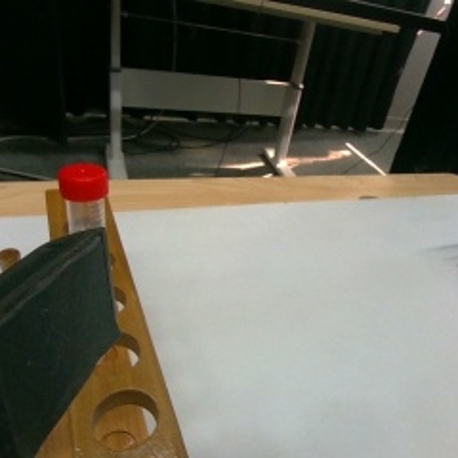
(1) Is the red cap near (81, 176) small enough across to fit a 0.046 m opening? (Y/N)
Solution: Y
